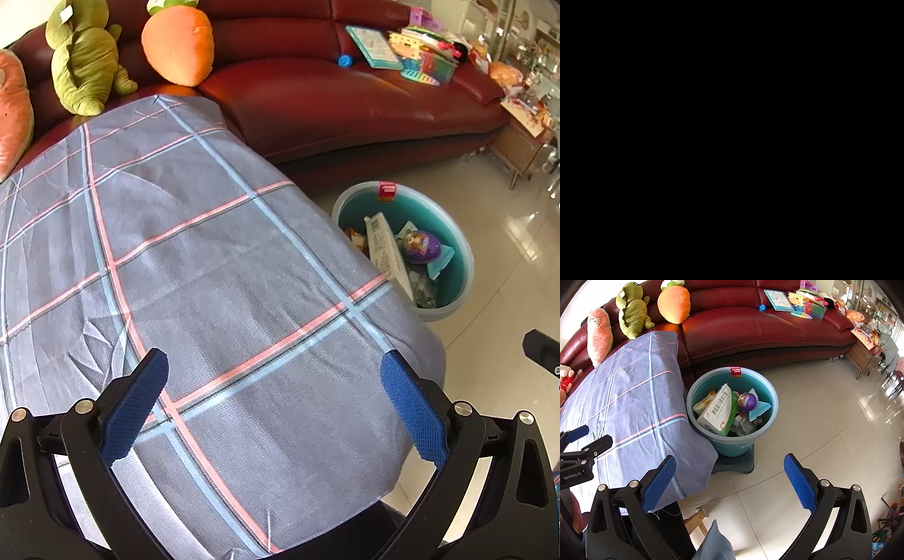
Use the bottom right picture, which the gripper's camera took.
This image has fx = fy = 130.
- Okay, the light blue wrapper at pixel x=758, y=410 versus the teal bucket at pixel x=754, y=383: which one's closer to the camera?
- It looks like the light blue wrapper is nearer.
- Which of the dark red sofa at pixel x=753, y=329 and the point at x=742, y=405 is at the front, depth-wise?
- The point at x=742, y=405 is nearer.
- I'd like the distance from the camera to the purple egg-shaped toy at pixel x=748, y=402. (Unit: inches) Round it.
- Looks like 13 inches.
- Need depth of the point at x=775, y=440 from the camera. (Unit: inches) Round it.
- 28 inches, roughly.
- If you stretched a string from the teal bucket at pixel x=754, y=383 straight to the purple egg-shaped toy at pixel x=748, y=402, how long would it be, in inches? Round it.
- 4 inches or so.
- depth from camera for the point at x=721, y=385
(Unit: inches) Round it.
- Roughly 16 inches from the viewpoint.
- Give me the depth of the point at x=732, y=372. (Unit: inches) Round it.
- About 15 inches.
- Is the point at x=807, y=486 in excess of 5 inches from the lens?
- No.
